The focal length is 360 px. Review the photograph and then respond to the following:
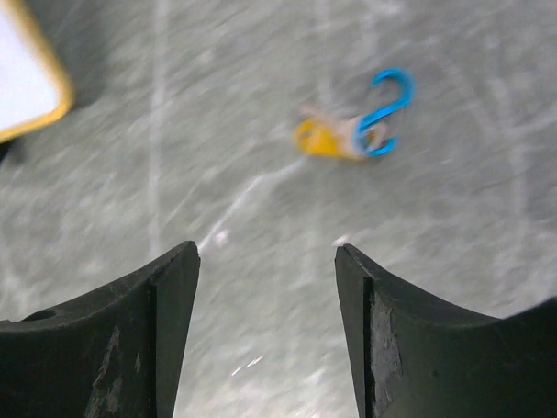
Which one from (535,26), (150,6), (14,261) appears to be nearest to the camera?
(535,26)

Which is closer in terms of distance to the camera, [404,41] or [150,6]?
[404,41]

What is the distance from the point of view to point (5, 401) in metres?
0.047

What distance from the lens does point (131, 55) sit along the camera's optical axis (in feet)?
0.837

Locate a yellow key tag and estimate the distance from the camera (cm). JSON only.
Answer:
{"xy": [318, 139], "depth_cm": 22.0}

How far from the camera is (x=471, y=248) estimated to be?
19.9 cm

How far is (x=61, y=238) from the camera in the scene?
26.8 centimetres

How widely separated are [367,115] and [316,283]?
0.346 feet

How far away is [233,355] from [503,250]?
172 millimetres

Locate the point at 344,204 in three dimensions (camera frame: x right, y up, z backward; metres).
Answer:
(0.040, 0.003, -0.217)

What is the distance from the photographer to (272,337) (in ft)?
0.743

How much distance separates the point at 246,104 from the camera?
233 millimetres

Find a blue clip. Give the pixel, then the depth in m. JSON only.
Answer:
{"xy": [390, 111], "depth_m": 0.208}

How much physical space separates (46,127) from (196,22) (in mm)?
141

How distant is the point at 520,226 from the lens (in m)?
0.193

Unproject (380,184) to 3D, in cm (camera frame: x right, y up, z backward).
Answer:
(6.0, 1.5, -21.2)

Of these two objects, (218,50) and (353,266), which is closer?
(353,266)

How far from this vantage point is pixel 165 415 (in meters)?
0.108

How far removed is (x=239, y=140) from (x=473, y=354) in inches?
7.98
